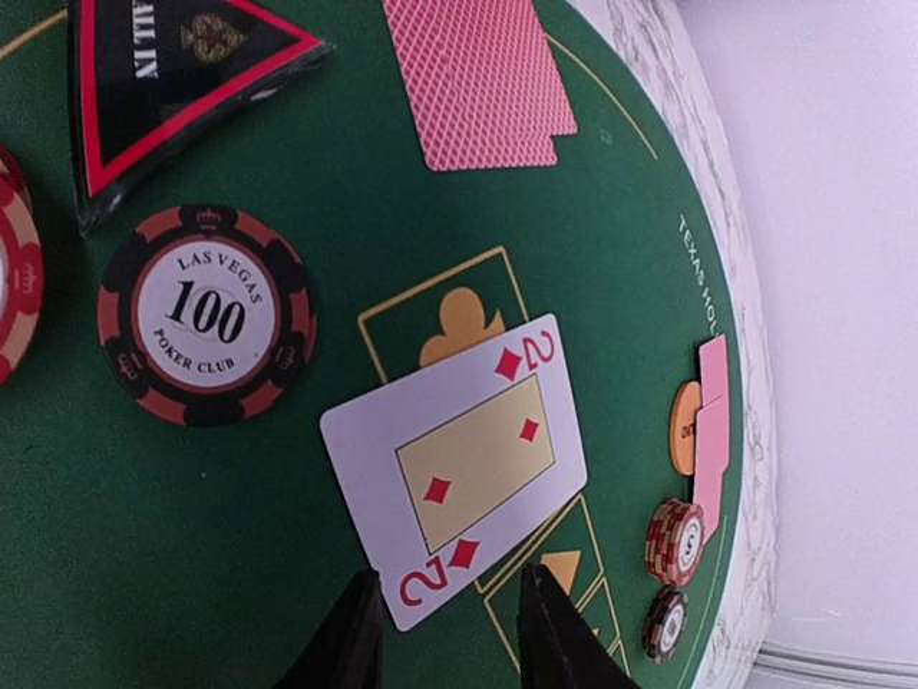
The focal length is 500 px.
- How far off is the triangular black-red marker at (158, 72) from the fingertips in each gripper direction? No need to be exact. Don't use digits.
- Left: five centimetres / up: ten centimetres / forward: three centimetres.
